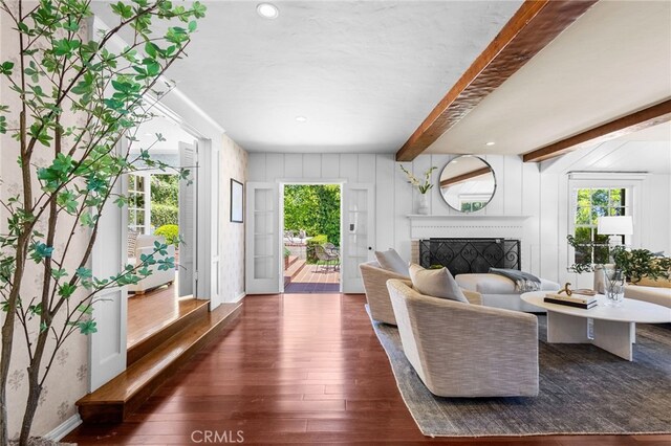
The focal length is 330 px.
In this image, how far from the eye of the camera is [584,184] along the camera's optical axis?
19.0 ft

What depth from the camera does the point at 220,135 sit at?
4.39 metres

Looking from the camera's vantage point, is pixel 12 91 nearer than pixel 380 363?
Yes

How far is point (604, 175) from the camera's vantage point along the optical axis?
5.78 metres

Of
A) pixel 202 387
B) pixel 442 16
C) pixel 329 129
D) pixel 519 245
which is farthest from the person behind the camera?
pixel 519 245

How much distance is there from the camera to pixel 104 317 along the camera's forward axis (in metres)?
2.18

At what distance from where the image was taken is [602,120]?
3.93 meters

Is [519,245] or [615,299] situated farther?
[519,245]

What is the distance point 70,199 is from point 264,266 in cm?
478

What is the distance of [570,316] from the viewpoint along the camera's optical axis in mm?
3262

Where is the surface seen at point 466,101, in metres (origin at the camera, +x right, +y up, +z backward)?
(1.18, 1.10, -2.95)

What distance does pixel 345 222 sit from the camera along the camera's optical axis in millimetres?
5727

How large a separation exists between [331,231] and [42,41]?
10.1 meters

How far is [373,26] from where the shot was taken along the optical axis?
2.11 meters

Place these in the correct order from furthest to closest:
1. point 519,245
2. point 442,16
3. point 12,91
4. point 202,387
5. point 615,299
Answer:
point 519,245, point 615,299, point 202,387, point 442,16, point 12,91

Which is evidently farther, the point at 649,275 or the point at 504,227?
the point at 504,227

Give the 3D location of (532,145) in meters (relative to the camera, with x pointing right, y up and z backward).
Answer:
(3.04, 1.21, -5.05)

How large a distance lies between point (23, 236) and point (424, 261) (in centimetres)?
529

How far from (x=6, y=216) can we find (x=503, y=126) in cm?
465

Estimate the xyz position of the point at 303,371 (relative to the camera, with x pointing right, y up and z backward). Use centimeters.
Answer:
(-26, -123, -270)

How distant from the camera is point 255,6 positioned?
193cm

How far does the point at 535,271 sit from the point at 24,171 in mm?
6616

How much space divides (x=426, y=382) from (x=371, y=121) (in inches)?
115
